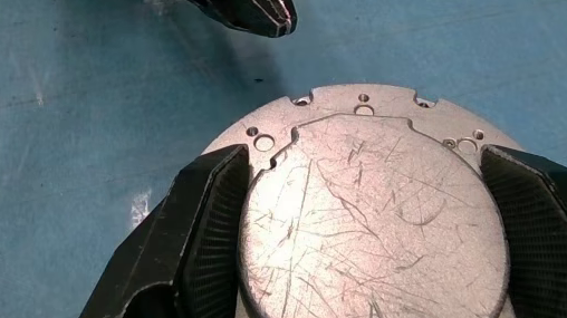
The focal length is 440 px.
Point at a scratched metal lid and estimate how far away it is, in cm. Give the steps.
Pixel: (372, 259)
Endpoints: (240, 252), (502, 225)
Span in the image = √((502 - 240)² + (252 - 225)²) = 263 px
Actual span ≈ 5.0 cm
Distance from the camera = focal length × actual span / span in the image = 440 × 5.0 / 263 = 8.4 cm
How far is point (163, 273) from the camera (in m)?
0.061
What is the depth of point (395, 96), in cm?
11.6
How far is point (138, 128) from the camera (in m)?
0.160
